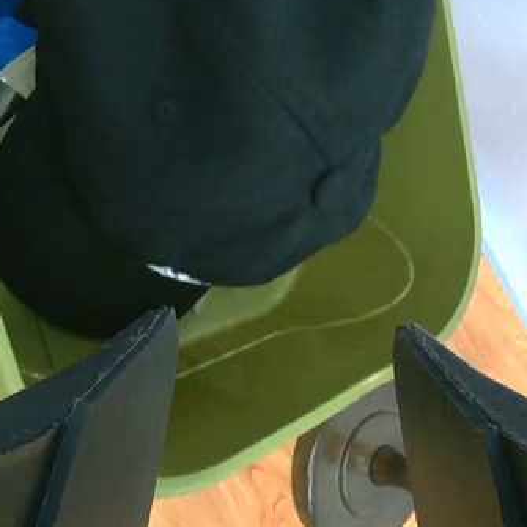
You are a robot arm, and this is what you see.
Which way would a fan aimed from the black hat @ (233, 25) at the black brim @ (62, 265) push the air, left or right as seen by the camera?
a) left
b) right
a
Pulling the black brim @ (62, 265) toward the side edge of the photo it's closest to: left or right?
a) right
b) left
b
Plotting raw top-origin pixel (x, y) centers on a standard y-up chart, which point sits nearer the chart's top, the black brim @ (62, 265) or the black hat @ (233, 25)?
a) the black hat
b) the black brim
b
Cutting away the image from the bottom up, is the black brim @ (62, 265) gone before the black hat @ (233, 25)?
a) no
b) yes
b
